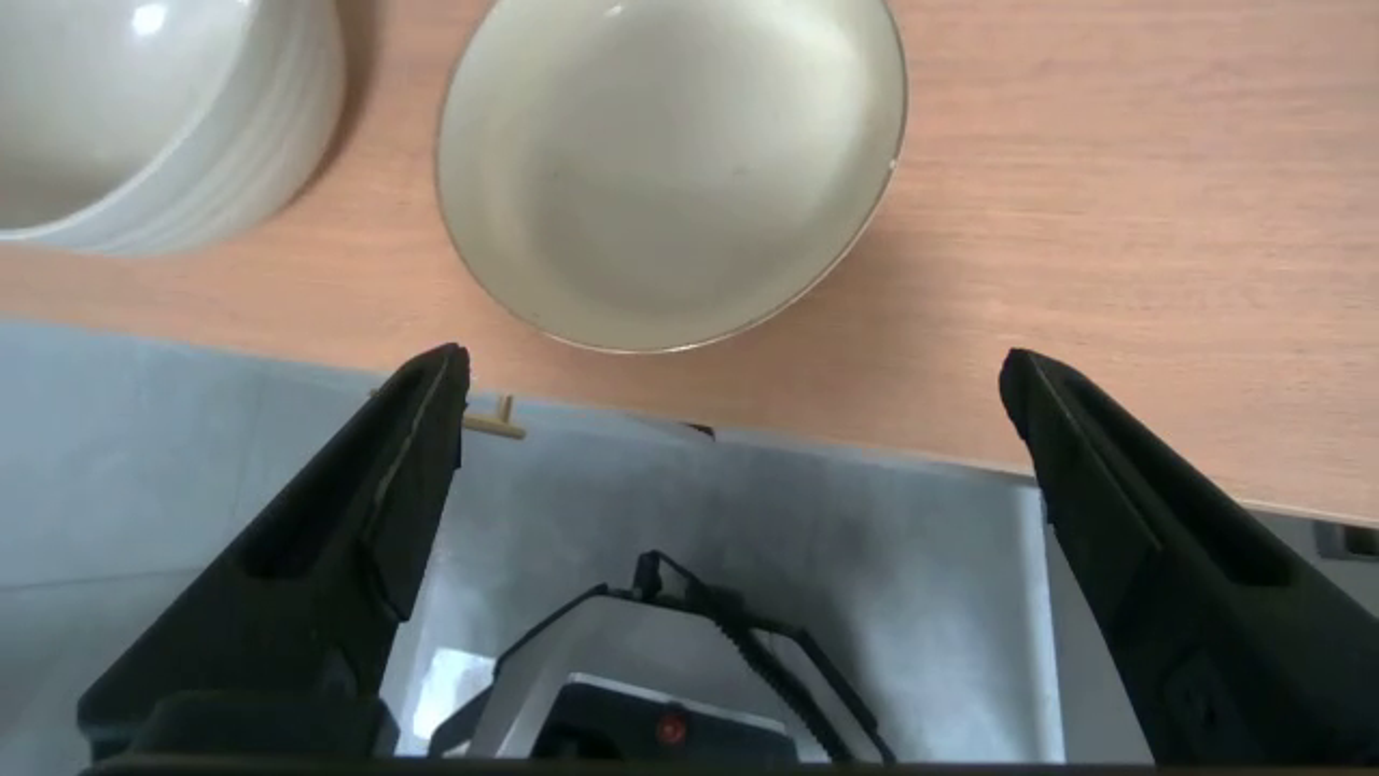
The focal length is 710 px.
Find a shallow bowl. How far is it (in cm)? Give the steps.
Location: (671, 160)
Endpoints: (436, 176), (890, 176)
Apparent size = 890 − 436 = 454 px
Actual size ≈ 14.5 cm
Depth = focal length × actual size / apparent size = 710 × 14.5 / 454 = 22.7 cm
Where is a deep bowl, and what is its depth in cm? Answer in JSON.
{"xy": [164, 108], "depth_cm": 28.2}
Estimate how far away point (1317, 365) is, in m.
0.184
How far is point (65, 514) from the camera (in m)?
0.577
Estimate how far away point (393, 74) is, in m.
0.285
